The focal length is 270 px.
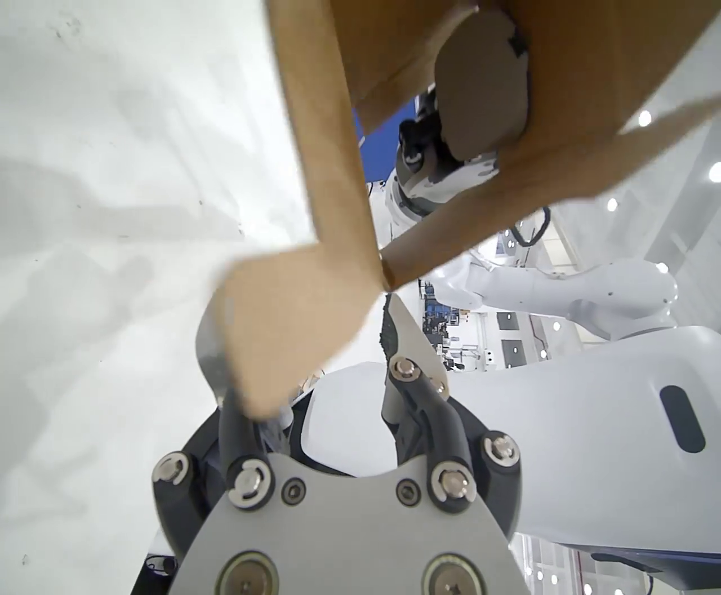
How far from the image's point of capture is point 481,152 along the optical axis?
12.3 cm

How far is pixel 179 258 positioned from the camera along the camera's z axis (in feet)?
0.75

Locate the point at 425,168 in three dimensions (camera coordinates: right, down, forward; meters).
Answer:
(0.045, -0.082, 0.160)

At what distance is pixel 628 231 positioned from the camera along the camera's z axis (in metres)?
4.51

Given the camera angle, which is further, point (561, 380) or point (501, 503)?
point (561, 380)

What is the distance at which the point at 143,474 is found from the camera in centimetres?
19.2

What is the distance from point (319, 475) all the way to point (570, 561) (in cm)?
605.9

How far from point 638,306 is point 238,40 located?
25.69 inches

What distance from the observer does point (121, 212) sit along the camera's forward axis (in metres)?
0.18

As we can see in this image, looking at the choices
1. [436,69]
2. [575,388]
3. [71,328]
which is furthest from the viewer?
[575,388]

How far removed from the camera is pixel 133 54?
0.597 ft

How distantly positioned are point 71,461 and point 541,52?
31.0 centimetres

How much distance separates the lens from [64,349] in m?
0.15

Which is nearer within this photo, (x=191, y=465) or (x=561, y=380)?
(x=191, y=465)

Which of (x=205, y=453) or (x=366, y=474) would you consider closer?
(x=205, y=453)

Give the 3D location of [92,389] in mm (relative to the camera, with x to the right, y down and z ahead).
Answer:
(-168, 54, 164)

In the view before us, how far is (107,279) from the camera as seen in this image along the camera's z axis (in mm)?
174

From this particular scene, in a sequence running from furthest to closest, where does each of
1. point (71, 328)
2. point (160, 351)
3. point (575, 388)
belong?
point (575, 388), point (160, 351), point (71, 328)

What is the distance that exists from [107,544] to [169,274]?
0.20 meters

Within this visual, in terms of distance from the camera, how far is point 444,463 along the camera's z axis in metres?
0.06

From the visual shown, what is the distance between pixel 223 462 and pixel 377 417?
35.3cm

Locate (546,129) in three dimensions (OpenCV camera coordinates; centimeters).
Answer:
(7.4, -6.7, 9.7)

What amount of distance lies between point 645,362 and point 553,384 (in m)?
0.10
